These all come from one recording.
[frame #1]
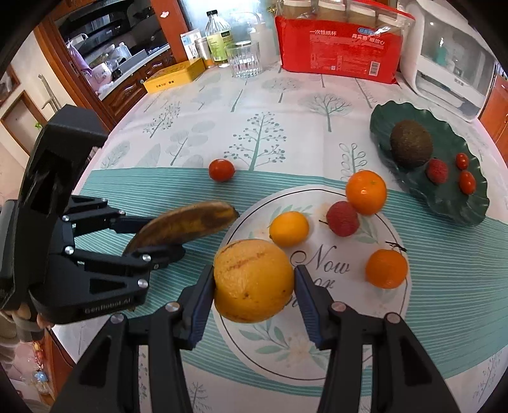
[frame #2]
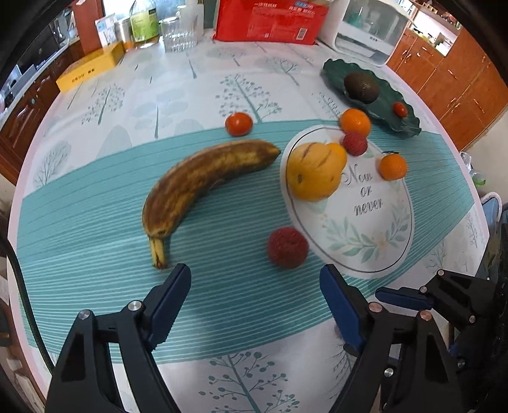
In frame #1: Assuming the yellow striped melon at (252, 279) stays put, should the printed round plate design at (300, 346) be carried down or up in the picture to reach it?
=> Up.
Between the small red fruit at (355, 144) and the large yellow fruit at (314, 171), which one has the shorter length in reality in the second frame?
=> The small red fruit.
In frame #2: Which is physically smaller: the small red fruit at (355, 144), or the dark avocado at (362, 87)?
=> The small red fruit.
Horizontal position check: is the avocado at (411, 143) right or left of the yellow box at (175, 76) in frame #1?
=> Right.
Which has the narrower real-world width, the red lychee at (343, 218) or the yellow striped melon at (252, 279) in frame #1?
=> The red lychee.
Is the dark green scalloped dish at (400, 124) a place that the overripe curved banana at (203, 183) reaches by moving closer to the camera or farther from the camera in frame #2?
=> Farther.
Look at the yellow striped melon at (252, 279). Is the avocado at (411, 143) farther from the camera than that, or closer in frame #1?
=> Farther.
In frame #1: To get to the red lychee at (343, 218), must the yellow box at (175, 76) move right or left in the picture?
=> Right.
